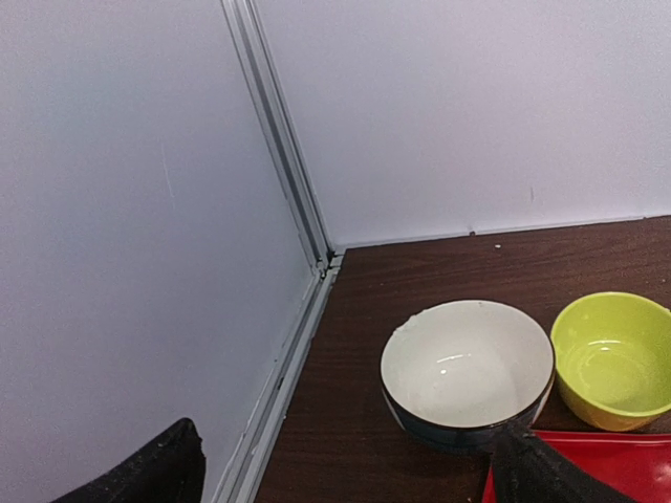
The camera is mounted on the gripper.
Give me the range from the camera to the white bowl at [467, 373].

246 mm

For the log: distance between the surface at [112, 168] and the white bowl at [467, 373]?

296 mm

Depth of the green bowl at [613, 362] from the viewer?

216 mm

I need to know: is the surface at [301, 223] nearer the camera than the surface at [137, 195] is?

Nope

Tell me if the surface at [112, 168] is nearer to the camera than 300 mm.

Yep

